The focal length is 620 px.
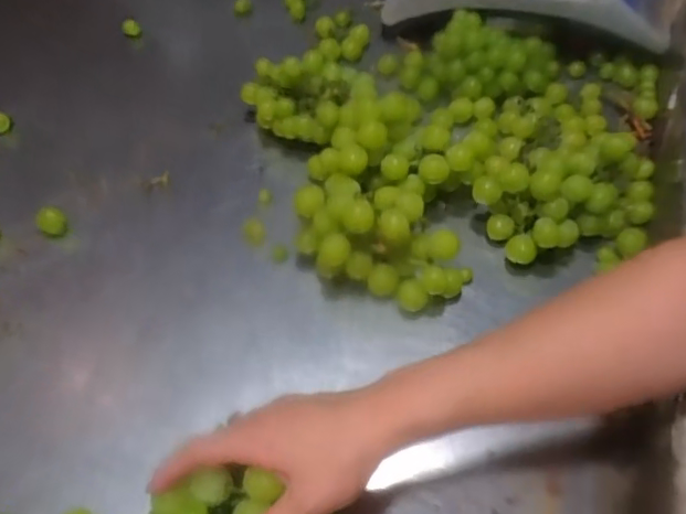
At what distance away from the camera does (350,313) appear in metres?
0.548

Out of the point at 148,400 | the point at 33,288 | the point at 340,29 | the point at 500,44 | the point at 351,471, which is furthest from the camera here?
the point at 340,29

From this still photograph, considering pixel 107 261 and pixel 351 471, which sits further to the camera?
pixel 107 261

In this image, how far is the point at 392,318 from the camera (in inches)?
21.36

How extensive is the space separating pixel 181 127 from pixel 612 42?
1.626ft

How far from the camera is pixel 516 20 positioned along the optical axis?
0.716 m

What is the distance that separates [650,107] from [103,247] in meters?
0.592

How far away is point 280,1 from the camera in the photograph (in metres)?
0.799

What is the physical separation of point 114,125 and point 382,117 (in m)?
0.313

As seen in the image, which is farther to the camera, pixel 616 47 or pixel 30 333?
pixel 616 47

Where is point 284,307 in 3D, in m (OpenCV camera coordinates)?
(-0.053, 0.045, 0.566)

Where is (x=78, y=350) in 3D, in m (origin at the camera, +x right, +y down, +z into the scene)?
(-0.231, 0.082, 0.548)

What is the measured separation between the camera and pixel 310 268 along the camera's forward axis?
0.583 meters

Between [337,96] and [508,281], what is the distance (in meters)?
0.253

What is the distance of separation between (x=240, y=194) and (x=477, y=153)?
245mm

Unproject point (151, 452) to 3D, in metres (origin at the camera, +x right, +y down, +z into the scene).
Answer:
(-0.150, 0.154, 0.492)

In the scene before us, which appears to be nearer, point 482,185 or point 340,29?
point 482,185

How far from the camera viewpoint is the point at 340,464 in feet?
1.100

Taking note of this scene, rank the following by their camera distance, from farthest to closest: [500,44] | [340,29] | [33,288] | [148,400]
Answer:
[340,29] → [500,44] → [33,288] → [148,400]

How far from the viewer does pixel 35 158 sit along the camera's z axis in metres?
0.676

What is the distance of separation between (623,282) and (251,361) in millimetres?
310

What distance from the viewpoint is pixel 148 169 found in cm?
68.3

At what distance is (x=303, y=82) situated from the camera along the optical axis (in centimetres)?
63.5
